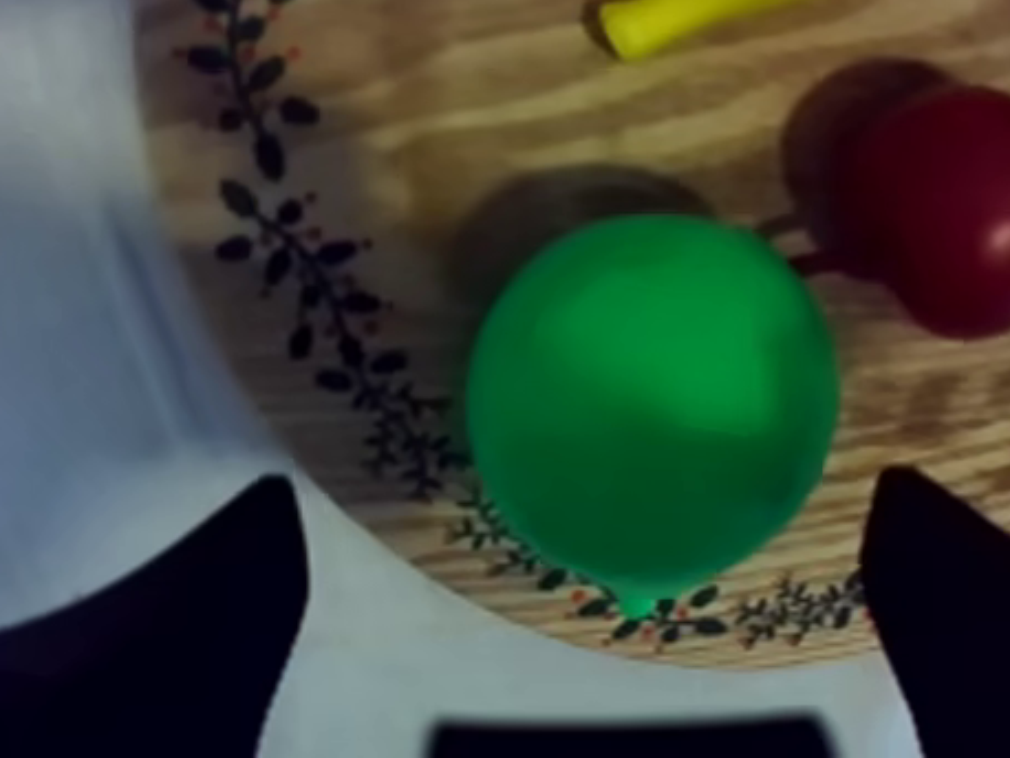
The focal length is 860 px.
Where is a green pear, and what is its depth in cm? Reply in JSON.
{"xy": [651, 413], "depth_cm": 14.2}
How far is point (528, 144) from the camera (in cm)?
17.2
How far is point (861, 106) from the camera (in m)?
0.175
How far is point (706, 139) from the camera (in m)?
0.176
